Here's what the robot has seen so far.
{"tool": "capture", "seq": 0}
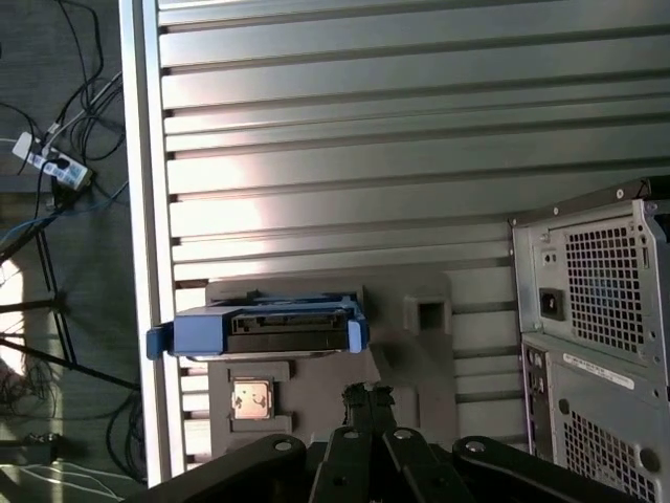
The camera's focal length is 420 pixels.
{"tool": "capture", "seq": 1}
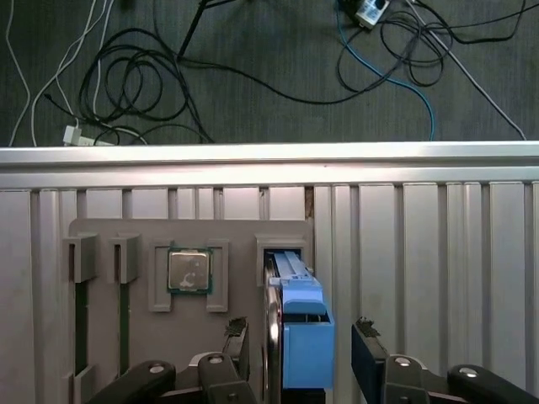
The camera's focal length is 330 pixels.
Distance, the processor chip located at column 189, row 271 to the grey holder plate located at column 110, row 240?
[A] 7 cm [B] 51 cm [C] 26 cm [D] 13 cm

[A]

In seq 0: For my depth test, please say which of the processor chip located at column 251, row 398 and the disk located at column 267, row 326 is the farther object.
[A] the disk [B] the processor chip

[B]

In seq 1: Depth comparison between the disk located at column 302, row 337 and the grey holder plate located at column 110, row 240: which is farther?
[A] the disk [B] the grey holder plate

[B]

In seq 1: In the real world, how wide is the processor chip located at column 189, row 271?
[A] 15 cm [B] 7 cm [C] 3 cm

[C]

